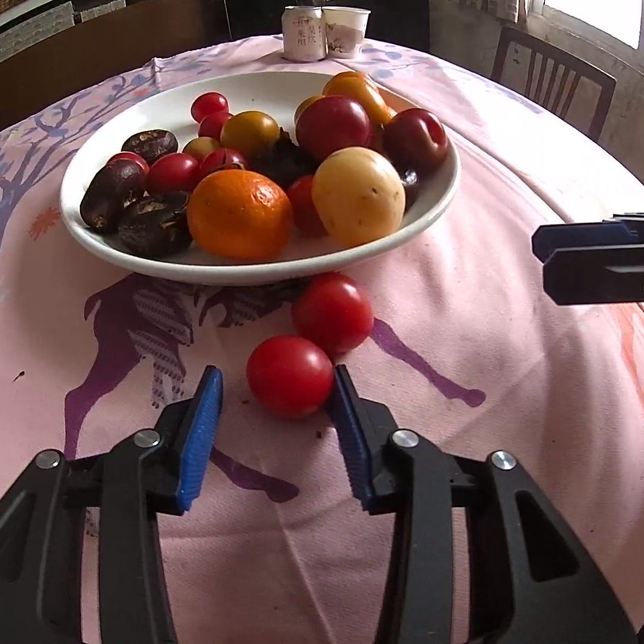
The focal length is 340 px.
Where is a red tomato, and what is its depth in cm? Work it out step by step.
Location: (289, 375)
Endpoints: (259, 344), (320, 406)
Size in the image = sqrt((320 - 259)^2 + (406 - 344)^2) = 87 px
True size: about 3.0 cm
Distance from the camera = focal length * true size / size in the image = 340 * 3.0 / 87 = 11.7 cm
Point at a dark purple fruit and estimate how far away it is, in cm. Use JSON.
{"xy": [119, 183], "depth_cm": 15.1}
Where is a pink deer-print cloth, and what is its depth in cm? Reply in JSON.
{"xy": [10, 343], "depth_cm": 14.6}
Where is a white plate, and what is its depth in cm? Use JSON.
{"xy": [274, 93], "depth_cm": 27.6}
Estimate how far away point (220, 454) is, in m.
0.114
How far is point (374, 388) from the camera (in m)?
0.125
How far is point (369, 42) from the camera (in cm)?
47.2
